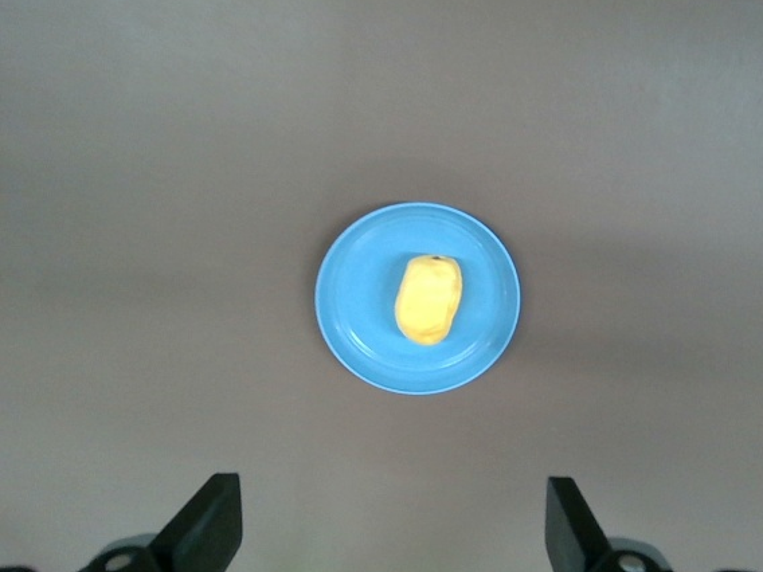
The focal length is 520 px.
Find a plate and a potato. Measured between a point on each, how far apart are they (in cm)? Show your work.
Plate: pixel (363, 269), depth ≈ 50.6 cm
Potato: pixel (431, 286), depth ≈ 47.4 cm
Offset across the image ≈ 6.9 cm
Depth offset = 50.6 - 47.4 = 3.2 cm
Distance = √(offset across the image² + depth offset²) = √(6.9² + 3.2²) = 7.6 cm
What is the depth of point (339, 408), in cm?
56.6
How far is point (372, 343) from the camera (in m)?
0.531
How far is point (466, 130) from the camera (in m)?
0.472
